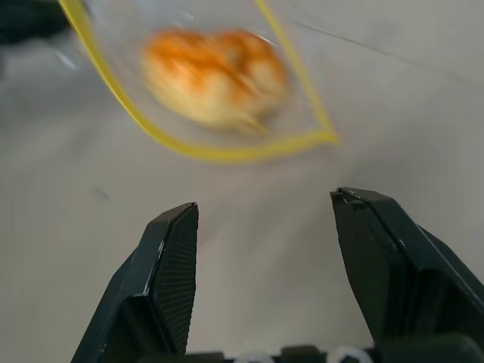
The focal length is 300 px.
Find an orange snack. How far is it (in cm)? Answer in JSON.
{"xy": [222, 79], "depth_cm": 19.0}
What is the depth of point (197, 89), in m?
0.193
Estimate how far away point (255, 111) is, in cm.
19.6
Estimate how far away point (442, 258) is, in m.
0.061
